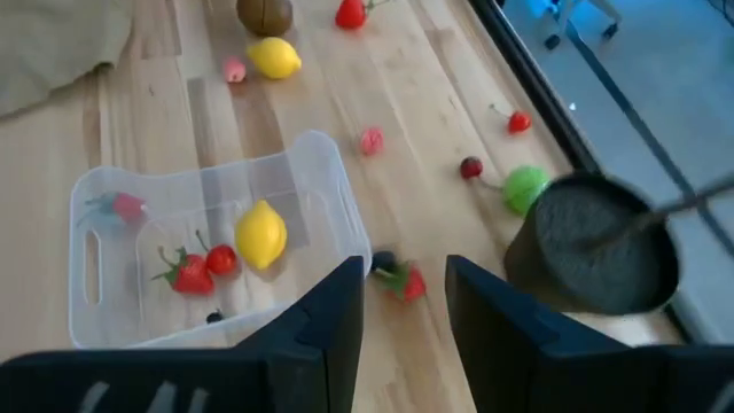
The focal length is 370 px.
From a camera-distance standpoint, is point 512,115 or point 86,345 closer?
point 86,345

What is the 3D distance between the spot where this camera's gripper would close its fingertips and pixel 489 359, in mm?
38

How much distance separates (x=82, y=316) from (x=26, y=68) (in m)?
0.270

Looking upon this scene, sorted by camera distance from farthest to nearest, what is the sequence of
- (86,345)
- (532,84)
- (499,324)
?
(532,84) → (86,345) → (499,324)

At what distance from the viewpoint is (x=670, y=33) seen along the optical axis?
7.146 ft

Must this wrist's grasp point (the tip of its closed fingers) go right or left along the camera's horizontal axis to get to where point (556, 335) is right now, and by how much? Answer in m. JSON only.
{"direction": "right", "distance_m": 0.019}

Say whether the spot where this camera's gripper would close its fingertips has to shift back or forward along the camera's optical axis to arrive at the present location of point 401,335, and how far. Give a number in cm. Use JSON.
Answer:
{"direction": "forward", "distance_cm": 21.8}

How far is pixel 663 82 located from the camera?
1.977 m

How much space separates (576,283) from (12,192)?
0.482 metres

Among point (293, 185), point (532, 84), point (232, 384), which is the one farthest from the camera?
point (532, 84)

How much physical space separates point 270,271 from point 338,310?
0.279 metres

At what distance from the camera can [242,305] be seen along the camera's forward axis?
12.50 inches

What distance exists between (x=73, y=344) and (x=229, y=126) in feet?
0.772

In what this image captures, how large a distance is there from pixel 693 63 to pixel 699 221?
1.075 meters

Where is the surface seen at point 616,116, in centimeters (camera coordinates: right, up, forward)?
(119.9, 45.2, 183.2)

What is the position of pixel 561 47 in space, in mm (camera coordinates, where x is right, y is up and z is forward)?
(1012, 867, 2003)

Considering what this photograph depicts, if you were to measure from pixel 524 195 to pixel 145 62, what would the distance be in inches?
17.32

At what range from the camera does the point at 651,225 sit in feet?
1.012

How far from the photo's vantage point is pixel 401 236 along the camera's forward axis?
0.369m

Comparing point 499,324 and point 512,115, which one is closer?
point 499,324

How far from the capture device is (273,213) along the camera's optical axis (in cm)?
32.1

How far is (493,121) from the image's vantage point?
0.456 meters

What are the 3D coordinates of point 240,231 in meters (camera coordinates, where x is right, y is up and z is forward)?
(-0.114, -0.020, 0.313)

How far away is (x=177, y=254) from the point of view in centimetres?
32.8

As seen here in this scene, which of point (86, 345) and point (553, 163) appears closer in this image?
point (86, 345)

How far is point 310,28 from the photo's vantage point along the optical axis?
0.480 m

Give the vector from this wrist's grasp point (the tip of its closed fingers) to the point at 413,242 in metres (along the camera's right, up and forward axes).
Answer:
(0.028, -0.016, 0.259)
